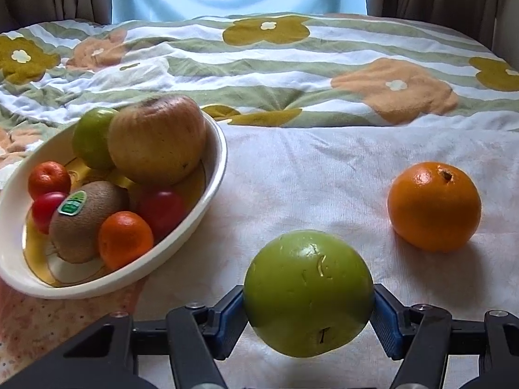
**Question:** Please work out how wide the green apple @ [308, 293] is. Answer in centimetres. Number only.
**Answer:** 4.7

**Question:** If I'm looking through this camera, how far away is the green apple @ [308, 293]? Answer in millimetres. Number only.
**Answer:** 113

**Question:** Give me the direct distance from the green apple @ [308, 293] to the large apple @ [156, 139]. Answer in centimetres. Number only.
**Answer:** 15.2

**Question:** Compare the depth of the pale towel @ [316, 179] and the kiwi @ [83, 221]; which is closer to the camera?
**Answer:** kiwi

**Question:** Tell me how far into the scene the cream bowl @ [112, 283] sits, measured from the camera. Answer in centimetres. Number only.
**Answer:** 15.8

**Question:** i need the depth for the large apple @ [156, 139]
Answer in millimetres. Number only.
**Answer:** 203

